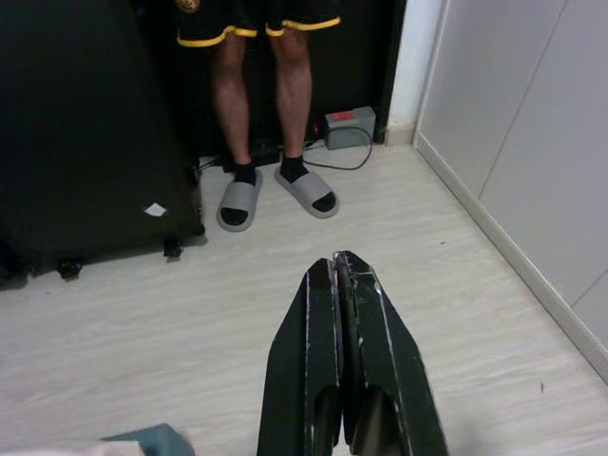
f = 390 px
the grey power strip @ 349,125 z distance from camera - 130.1 cm
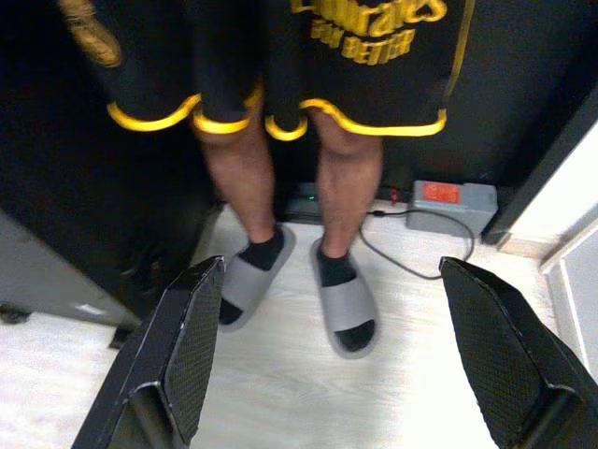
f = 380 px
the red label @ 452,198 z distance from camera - 80.1 cm
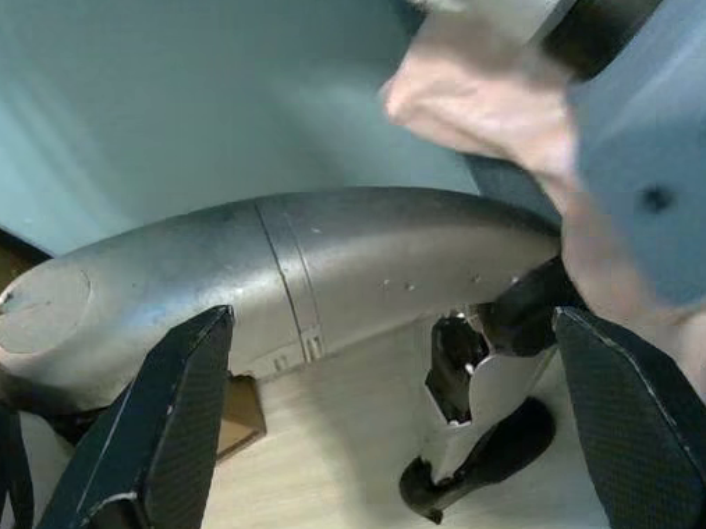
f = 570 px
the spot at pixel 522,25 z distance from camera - 16.0 cm
